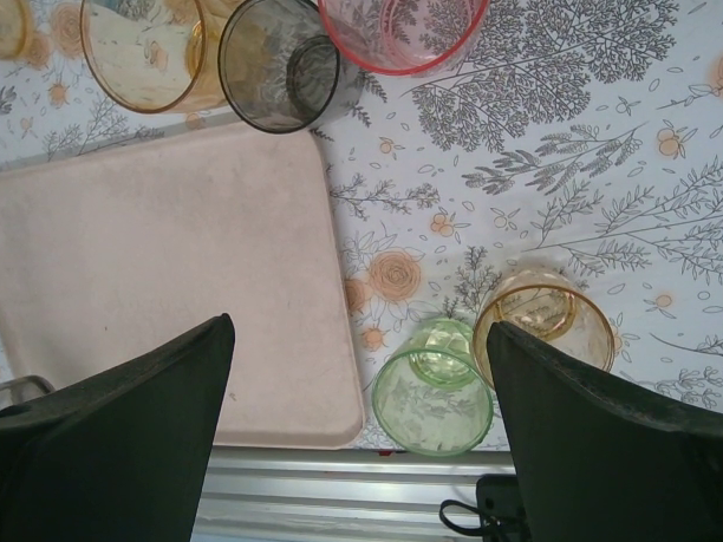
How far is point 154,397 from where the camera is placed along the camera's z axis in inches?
3.71

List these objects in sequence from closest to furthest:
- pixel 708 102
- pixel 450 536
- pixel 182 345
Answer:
pixel 182 345 < pixel 708 102 < pixel 450 536

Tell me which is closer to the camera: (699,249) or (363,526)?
(699,249)

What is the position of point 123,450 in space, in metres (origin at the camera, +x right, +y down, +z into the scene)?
(-0.043, 0.032, 0.083)

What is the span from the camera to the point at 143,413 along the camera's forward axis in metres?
0.090

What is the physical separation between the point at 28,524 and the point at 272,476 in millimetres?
406

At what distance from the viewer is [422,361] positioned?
356 millimetres

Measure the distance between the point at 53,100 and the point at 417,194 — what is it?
1.058 feet

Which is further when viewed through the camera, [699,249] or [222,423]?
[222,423]

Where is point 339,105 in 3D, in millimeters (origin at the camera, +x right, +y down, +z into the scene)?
(-15, -116, 325)

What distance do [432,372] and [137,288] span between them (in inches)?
10.63

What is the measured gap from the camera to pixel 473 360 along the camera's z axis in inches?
10.60

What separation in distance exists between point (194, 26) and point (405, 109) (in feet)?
0.556

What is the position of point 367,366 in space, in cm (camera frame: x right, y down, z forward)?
(0.5, 7.7, 37.3)

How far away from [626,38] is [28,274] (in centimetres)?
53.2

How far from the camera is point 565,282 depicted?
257mm

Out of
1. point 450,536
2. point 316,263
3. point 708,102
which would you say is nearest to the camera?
point 708,102

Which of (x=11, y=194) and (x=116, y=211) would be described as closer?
(x=116, y=211)

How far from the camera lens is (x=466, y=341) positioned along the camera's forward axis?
0.295 m

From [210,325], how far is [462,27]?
25.4 cm

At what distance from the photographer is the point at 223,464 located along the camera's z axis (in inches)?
17.71

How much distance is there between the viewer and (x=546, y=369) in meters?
0.102

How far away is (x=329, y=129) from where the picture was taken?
1.089 feet
